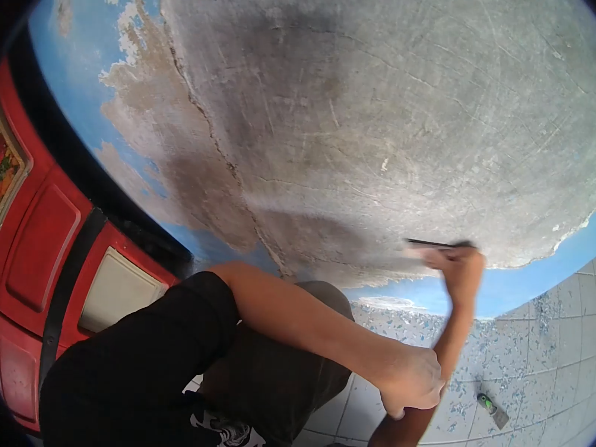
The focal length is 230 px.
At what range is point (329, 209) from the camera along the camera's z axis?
0.30m

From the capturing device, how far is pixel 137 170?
37.0cm

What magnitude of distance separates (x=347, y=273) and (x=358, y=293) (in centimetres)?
13.3

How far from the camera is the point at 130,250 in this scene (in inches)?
20.44

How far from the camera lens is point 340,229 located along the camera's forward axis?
337 mm

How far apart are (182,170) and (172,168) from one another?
2.3 cm

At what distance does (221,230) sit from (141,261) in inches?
11.63

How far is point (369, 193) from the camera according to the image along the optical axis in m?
0.25

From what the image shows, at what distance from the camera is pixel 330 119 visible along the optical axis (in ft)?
0.60

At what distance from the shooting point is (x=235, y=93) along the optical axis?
0.18m

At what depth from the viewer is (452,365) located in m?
0.21

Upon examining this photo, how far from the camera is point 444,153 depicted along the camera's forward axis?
168 millimetres

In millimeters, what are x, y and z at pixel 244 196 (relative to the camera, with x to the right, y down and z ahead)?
(-80, -40, 342)

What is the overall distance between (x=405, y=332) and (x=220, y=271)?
0.55m

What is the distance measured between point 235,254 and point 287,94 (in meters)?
0.48

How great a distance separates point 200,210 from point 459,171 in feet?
1.42

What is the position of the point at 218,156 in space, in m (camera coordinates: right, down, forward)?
(-0.103, -0.086, 0.275)

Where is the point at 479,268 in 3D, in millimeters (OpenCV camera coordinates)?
(250, 62, 241)
